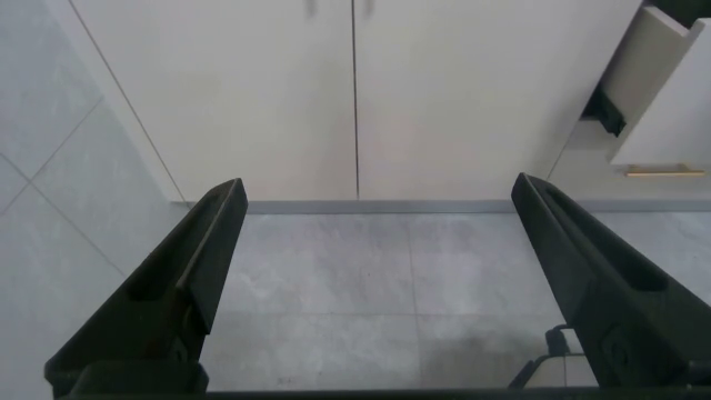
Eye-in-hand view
(1) What distance separates the grey floor at column 367, row 289 from the camera in inches? Round it. Return JSON.
Solution: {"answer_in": 34}
(2) What's the camera-distance offset of point column 297, row 346 beyond point column 507, row 25 in inches? Round it. Return JSON.
Solution: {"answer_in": 9}
(3) Quick sanity check: point column 476, row 62 more than 10 inches out from the camera? Return JSON.
Solution: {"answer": true}
(4) Checking: how far is point column 292, row 96 from my camera right now in inches? Round it. Return JSON.
Solution: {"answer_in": 26}
(5) Which is the more distant of point column 571, row 149 and point column 661, row 256? Return JSON.
Solution: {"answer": "point column 661, row 256"}
(6) How far away from the viewer does point column 642, row 232 sit in inches? Round it. Return JSON.
Solution: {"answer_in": 37}
(7) How far is the grey floor at column 367, row 289 away from point column 292, row 96 in inches? Round it. Return JSON.
Solution: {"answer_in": 19}
